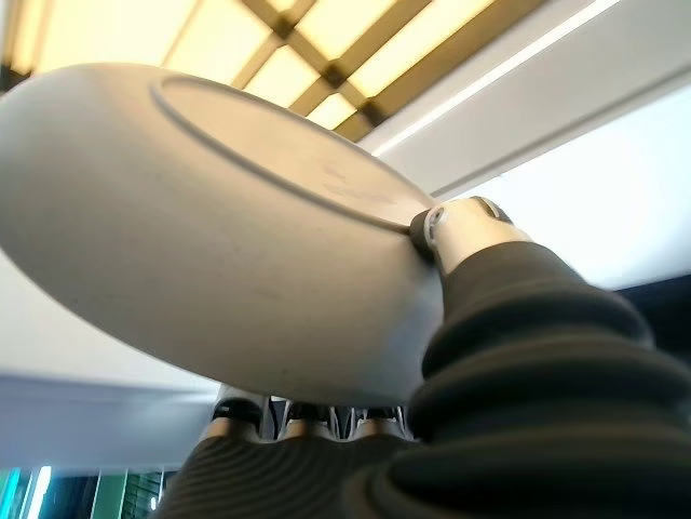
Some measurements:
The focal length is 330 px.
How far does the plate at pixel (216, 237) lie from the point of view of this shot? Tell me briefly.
Seen from the camera, the plate at pixel (216, 237) lies at a depth of 3.3in.
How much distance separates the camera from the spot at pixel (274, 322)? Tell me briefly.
The spot at pixel (274, 322) lies at roughly 3.4in from the camera.
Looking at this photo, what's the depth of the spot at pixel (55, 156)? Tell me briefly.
From the viewpoint of this photo, the spot at pixel (55, 156) is 3.4in away.
